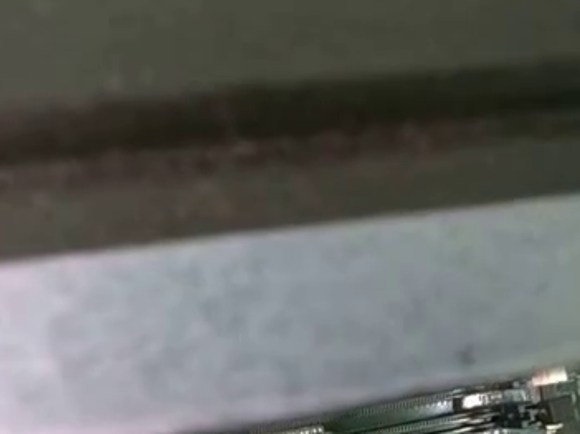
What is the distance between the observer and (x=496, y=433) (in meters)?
0.168

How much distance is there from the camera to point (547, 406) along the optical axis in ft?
0.523

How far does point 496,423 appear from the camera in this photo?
169mm

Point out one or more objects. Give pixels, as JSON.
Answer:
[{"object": "case", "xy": [286, 208]}]

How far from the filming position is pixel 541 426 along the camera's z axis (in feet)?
0.530

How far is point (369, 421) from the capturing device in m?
0.165
